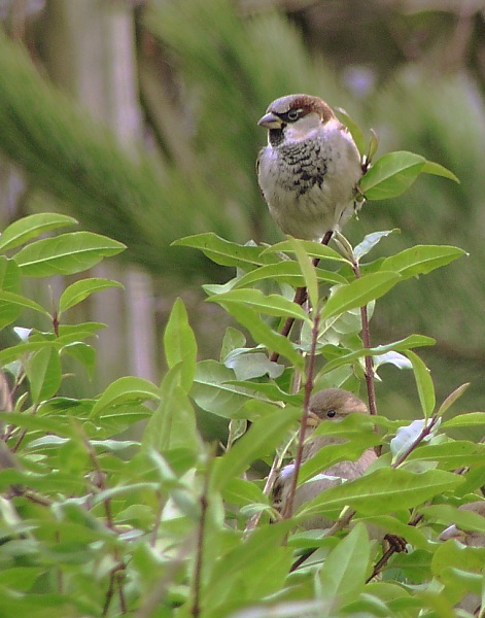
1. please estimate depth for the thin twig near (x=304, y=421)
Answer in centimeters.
about 73.8 centimeters
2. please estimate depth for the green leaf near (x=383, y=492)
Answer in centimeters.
about 74.5 centimeters
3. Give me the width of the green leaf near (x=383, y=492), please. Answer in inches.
about 0.8 inches
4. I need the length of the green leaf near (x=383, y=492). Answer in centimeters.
about 8.1 centimeters
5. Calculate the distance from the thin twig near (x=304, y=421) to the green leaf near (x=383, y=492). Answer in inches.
about 2.1 inches
